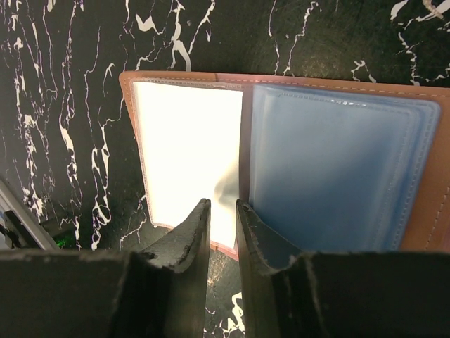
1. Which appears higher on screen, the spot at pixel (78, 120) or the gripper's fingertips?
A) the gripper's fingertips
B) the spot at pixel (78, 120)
B) the spot at pixel (78, 120)
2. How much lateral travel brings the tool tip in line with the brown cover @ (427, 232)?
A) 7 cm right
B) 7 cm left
A) 7 cm right
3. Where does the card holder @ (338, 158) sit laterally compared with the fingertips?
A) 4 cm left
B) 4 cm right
B) 4 cm right
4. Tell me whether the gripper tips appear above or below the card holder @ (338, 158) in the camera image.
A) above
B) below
B) below
